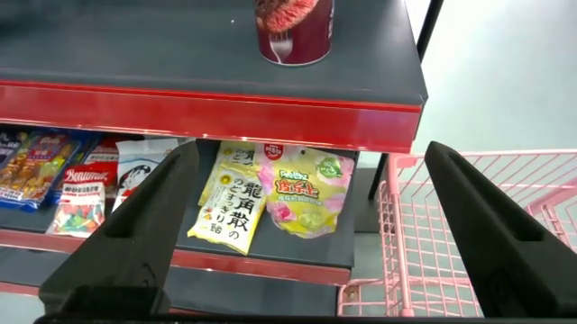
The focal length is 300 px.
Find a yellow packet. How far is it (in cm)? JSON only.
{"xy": [305, 174], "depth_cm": 49.6}
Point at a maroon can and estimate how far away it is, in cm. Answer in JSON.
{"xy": [293, 21], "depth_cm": 21.9}
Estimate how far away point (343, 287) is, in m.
0.910
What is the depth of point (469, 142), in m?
1.442
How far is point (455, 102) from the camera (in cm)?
159.5
